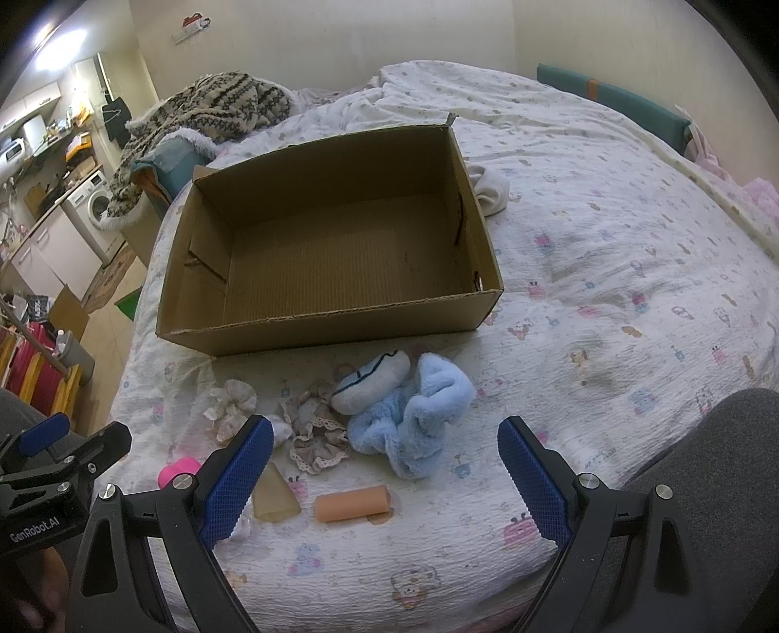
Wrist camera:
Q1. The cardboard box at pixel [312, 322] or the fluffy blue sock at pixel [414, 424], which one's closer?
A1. The fluffy blue sock is closer to the camera.

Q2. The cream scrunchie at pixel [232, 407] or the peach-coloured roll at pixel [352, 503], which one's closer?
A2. The peach-coloured roll is closer to the camera.

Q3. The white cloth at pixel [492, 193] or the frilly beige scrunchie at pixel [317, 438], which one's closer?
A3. The frilly beige scrunchie is closer to the camera.

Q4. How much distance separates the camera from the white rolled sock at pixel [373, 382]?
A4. The camera is 8.1 in from the white rolled sock at pixel [373, 382].

